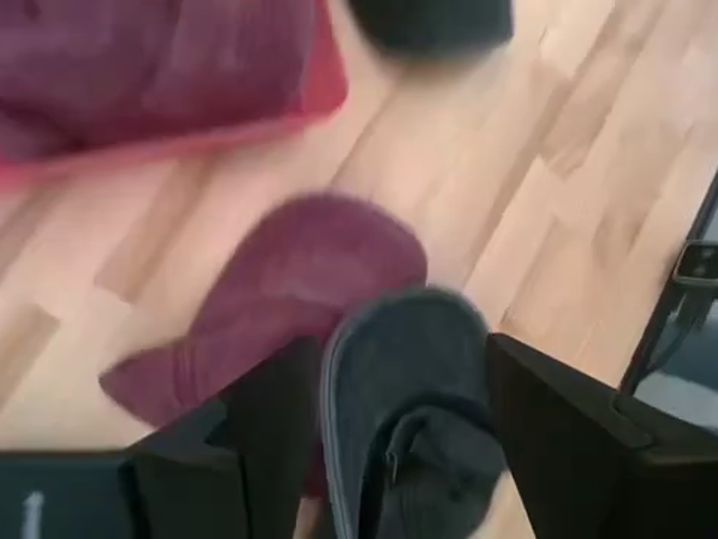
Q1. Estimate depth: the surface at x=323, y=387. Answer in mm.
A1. Approximately 260 millimetres.

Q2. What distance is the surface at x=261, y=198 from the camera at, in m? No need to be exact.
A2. That's 0.34 metres.

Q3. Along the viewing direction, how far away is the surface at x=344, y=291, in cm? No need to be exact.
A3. I'd estimate 32 centimetres.

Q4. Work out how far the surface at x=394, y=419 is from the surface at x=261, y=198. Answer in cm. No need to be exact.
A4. Close to 18 centimetres.

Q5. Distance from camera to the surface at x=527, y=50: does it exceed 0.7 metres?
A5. Nope.

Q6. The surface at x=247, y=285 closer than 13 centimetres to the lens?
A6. Nope.

